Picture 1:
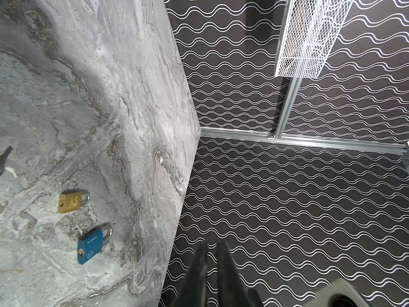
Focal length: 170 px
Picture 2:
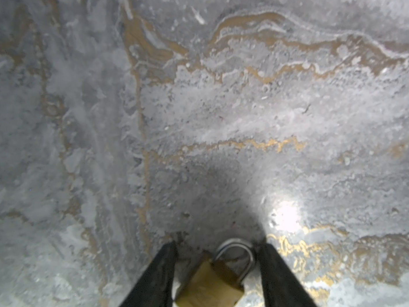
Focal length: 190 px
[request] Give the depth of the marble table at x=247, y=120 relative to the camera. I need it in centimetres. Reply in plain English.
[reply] The marble table at x=247, y=120 sits about 8.8 cm away.
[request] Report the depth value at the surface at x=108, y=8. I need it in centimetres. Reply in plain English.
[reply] Estimated at 8.6 cm.
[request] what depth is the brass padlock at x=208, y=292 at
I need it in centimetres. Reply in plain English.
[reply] The camera is 8.5 cm from the brass padlock at x=208, y=292.
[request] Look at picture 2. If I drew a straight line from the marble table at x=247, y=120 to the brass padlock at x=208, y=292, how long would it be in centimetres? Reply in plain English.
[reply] It's about 7.2 cm.
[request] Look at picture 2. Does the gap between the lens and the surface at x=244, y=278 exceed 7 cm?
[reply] Yes.
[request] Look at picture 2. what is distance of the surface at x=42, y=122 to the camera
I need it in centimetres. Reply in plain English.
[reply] It's 9.6 cm away.
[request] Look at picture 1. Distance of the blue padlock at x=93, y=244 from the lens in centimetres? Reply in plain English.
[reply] Roughly 29.9 cm.
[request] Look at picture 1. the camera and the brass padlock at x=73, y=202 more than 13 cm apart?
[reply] Yes.
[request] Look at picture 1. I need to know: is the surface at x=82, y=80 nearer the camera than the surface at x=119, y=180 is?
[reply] Yes.
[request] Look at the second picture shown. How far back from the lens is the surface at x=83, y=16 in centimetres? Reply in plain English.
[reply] Its depth is about 8.7 cm.
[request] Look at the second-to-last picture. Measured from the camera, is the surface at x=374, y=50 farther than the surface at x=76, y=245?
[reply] Yes.
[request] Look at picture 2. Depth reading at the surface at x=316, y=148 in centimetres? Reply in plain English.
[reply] Maybe 8.7 cm.
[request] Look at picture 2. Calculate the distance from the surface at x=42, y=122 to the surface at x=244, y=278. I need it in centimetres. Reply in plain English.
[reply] I get 12.0 cm.
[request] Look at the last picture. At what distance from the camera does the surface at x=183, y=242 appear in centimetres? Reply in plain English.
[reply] 9.9 cm.
